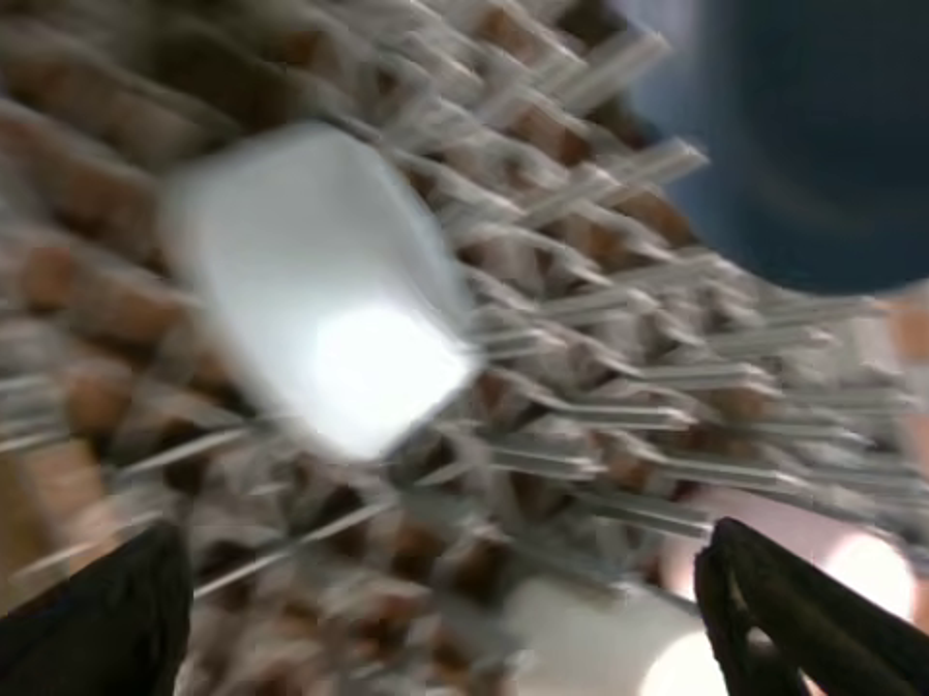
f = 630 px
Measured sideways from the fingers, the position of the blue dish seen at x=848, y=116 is 0.162 m to the right.
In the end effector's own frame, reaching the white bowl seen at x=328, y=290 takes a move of 0.030 m to the left, 0.012 m up and 0.093 m forward.
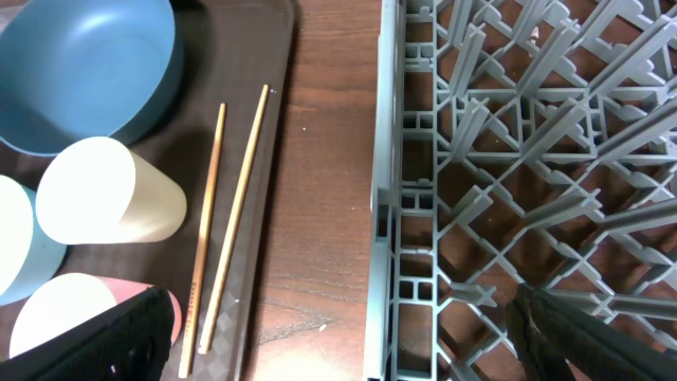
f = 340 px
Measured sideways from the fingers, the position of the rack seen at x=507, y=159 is 0.132 m to the right.
